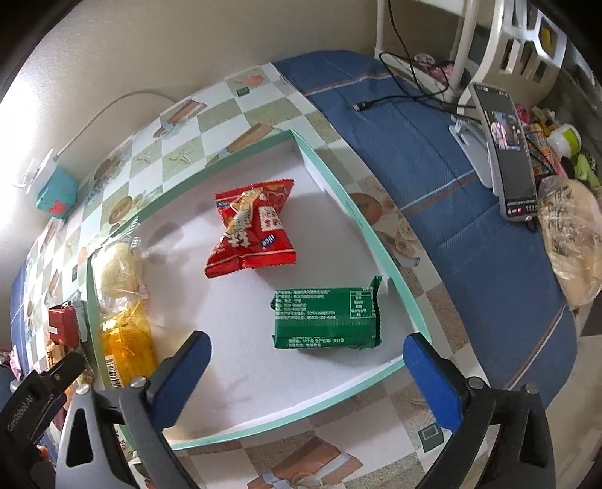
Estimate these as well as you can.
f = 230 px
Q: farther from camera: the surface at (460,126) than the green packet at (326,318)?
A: Yes
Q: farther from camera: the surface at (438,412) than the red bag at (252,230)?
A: No
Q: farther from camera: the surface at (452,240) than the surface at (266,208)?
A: Yes
